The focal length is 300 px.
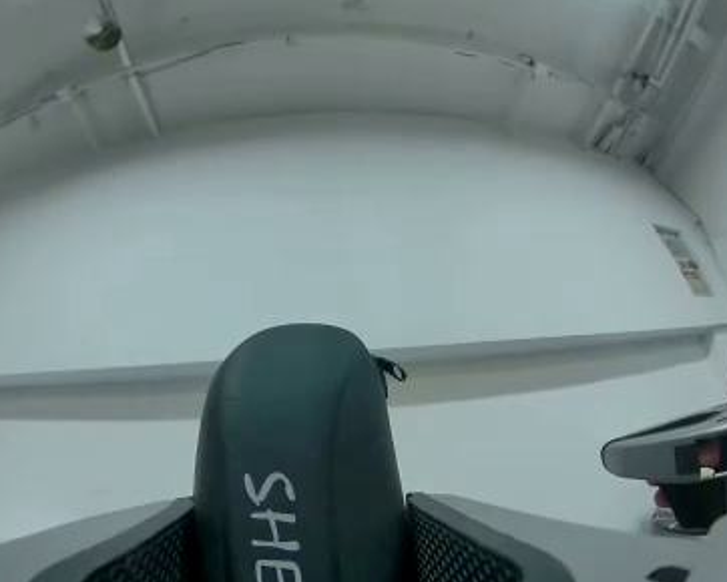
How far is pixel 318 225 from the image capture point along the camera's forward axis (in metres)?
1.243

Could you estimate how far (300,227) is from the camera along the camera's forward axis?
1.226 m

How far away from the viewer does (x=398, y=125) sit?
1839mm

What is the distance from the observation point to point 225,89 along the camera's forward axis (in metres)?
1.590

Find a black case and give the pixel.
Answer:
(306, 552)

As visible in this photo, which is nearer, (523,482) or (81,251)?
(523,482)

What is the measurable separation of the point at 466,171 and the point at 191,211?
4.570 ft

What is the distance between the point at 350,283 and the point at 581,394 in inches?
42.59

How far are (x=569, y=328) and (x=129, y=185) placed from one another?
2.178 meters

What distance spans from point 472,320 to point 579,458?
71.4 centimetres

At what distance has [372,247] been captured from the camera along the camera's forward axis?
120.4 centimetres

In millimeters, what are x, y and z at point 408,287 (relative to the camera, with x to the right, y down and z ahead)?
(163, -12, 1111)

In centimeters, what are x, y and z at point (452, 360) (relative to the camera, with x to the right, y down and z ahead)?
(34.6, 25.6, 113.9)

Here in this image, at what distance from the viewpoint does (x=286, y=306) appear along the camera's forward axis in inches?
39.49

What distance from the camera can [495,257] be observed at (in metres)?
1.266

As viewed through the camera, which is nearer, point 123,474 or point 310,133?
point 123,474

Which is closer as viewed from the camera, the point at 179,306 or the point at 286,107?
the point at 179,306

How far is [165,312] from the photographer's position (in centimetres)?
93.2
